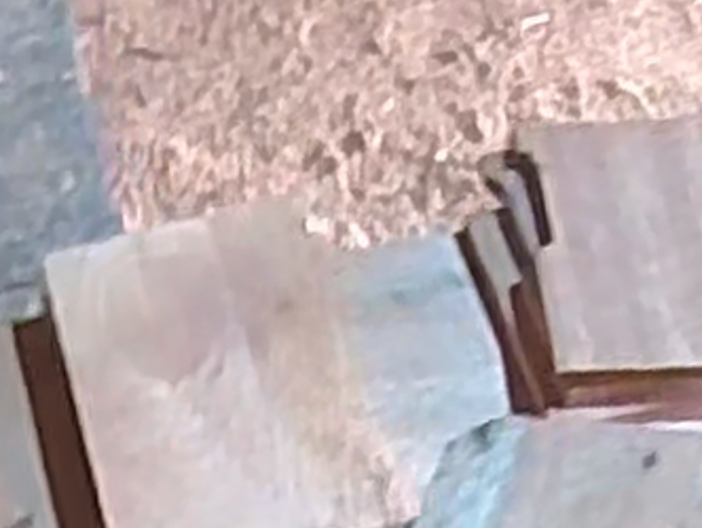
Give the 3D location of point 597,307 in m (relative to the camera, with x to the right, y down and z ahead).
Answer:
(0.102, 0.018, 0.645)

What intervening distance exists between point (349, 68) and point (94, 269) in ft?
3.700

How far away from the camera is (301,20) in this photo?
5.835 ft

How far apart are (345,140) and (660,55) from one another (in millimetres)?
381

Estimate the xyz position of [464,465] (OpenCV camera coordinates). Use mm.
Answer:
(33, 59, 459)

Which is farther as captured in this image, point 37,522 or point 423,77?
point 423,77

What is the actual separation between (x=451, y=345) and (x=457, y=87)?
108.6 cm

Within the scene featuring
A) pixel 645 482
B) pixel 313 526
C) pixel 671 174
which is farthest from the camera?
pixel 671 174

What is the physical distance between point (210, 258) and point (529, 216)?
5.58 inches

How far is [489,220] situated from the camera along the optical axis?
27.20 inches

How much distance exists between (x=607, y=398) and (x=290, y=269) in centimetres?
13.9

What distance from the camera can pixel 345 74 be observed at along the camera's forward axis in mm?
1738

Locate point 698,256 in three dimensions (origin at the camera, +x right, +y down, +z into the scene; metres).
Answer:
(0.146, -0.003, 0.655)

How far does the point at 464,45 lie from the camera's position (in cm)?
176.6

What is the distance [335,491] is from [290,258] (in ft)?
0.336

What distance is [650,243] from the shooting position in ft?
2.148

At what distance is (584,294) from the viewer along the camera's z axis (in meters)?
0.649

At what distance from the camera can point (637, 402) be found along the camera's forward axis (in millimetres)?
633

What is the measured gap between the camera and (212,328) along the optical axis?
24.81 inches

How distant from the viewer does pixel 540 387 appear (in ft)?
2.113

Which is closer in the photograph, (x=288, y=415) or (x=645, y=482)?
(x=645, y=482)

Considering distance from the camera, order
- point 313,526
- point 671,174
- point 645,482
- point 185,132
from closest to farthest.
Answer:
point 645,482
point 313,526
point 671,174
point 185,132

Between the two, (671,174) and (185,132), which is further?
(185,132)
